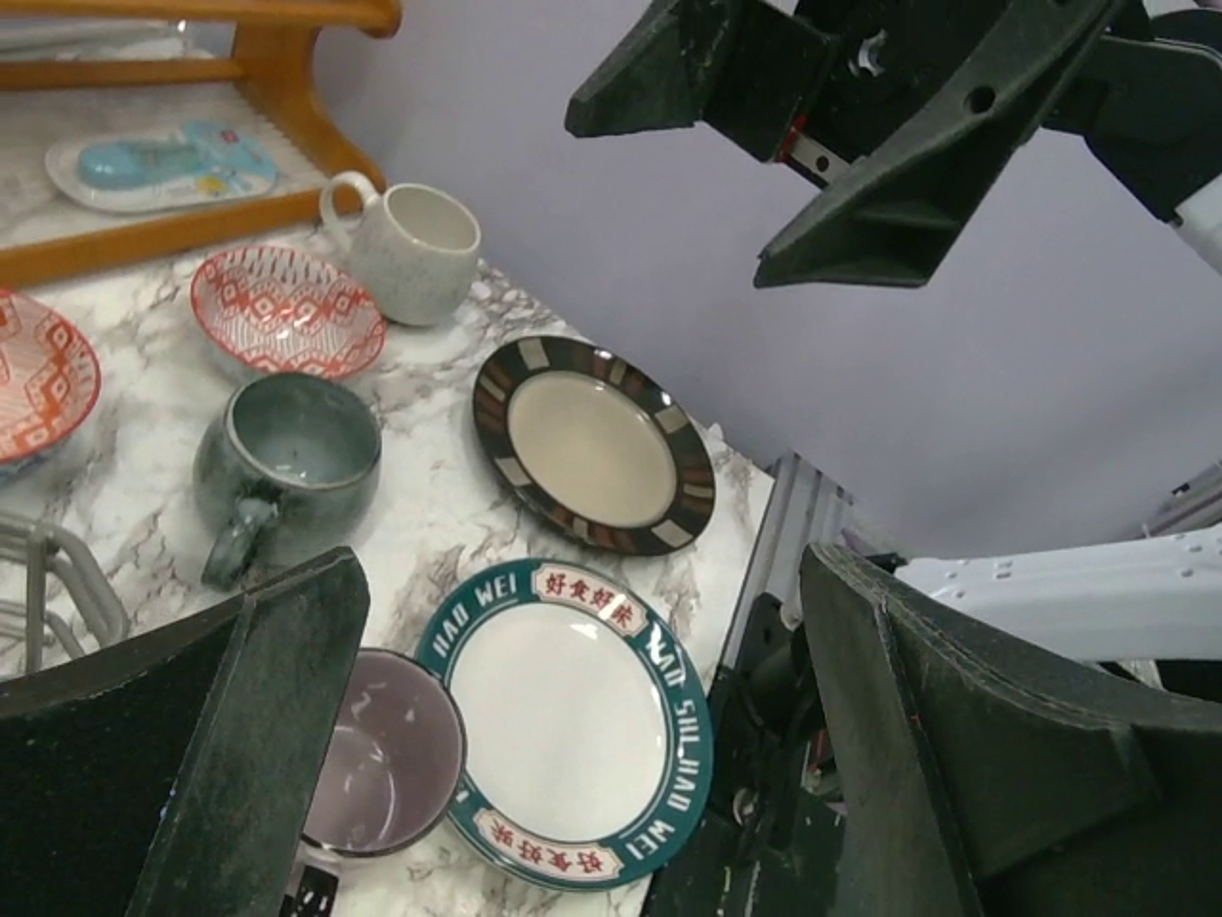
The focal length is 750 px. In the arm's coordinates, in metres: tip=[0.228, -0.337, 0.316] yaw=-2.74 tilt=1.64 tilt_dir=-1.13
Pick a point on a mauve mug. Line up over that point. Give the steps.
Mauve mug: at (396, 755)
Spot straight below the gripper: (277, 915)
Error right in the picture ≈ 0.033 m
Error up in the picture ≈ 0.071 m
Picture right, in the arm's axes = (cos(yaw), sin(yaw)) = (cos(-2.74), sin(-2.74)) = (-0.920, -0.391)
Picture up, in the arm's axes = (-sin(yaw), cos(yaw)) = (0.391, -0.920)
Move = error right × picture right + error up × picture up = 0.033 × (-0.920, -0.391) + 0.071 × (0.391, -0.920) = (-0.003, -0.078) m
New position = tip + move = (0.228, -0.337) + (-0.003, -0.078) = (0.225, -0.415) m
Distance to move = √((-0.003)² + (-0.078)²) = 0.078 m
Lined up before moving (within 0.02 m)? 0.078 ≥ 0.02, so no
